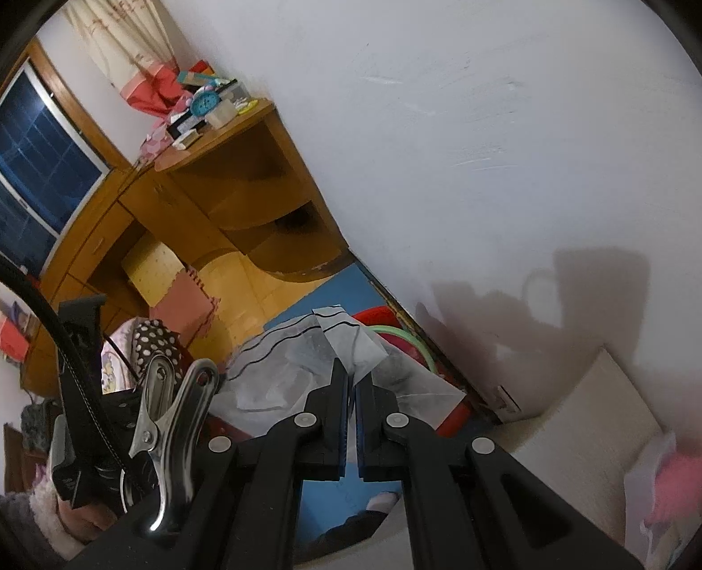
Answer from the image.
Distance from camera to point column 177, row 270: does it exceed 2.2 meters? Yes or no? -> No
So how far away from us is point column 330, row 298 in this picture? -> Point column 330, row 298 sits about 1.21 meters away.
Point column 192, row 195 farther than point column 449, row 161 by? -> Point column 192, row 195 is farther by 0.76 meters.
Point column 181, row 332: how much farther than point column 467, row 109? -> It's 1.23 meters deeper.
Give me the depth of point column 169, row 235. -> About 1.34 meters from the camera.
